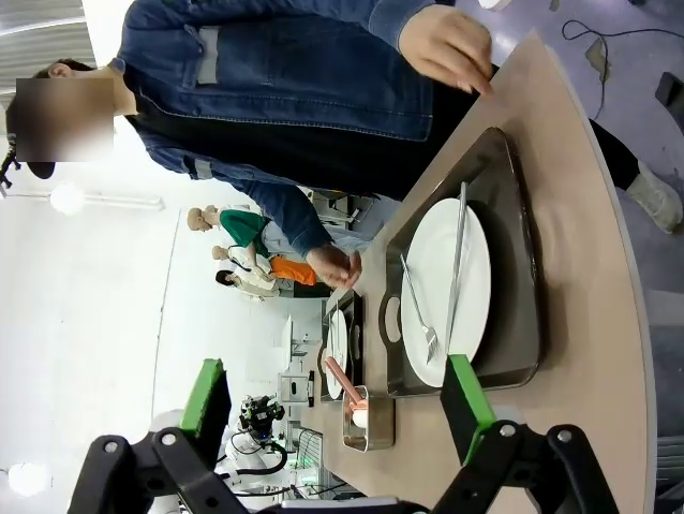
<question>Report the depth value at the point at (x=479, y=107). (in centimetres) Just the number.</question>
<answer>50.3</answer>
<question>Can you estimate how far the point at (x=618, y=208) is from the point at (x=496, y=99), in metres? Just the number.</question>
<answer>0.256</answer>
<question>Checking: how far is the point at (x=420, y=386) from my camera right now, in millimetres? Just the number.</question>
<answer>578</answer>
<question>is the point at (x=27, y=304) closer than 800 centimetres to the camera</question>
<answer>Yep</answer>
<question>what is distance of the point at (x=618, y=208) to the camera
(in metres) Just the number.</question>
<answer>0.269</answer>
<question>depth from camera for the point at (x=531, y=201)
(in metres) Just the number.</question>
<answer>0.384</answer>
